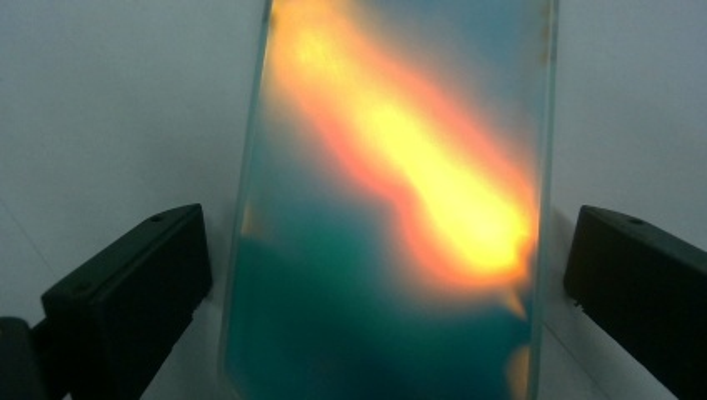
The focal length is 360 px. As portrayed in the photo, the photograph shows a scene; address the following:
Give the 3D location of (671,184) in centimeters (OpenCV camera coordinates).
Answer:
(8.6, -0.4, 9.7)

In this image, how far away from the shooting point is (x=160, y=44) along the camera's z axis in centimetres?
10.2

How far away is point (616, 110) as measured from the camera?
0.326ft

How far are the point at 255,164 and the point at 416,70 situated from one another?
0.051 m

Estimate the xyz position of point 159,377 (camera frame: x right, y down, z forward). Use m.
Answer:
(-0.046, 0.042, 0.085)

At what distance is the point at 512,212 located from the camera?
0.288 feet

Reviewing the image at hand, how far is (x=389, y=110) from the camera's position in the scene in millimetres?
98

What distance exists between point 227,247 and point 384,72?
62 mm

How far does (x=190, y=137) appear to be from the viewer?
9.9 centimetres

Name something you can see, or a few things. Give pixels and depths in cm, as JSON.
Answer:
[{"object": "case", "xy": [392, 207], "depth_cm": 8.7}]

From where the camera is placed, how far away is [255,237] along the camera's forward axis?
0.088 metres

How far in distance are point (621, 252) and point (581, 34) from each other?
68mm

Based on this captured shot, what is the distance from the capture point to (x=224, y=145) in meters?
0.099

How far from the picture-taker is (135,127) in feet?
0.325

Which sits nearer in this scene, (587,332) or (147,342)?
(147,342)

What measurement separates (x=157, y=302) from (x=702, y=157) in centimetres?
13.8

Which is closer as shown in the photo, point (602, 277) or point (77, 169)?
point (602, 277)
